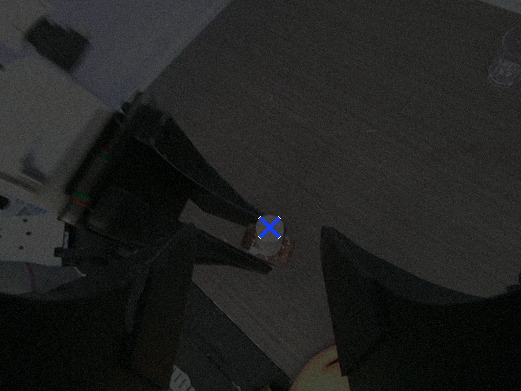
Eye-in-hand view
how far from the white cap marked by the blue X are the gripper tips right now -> It's 1.1 inches.
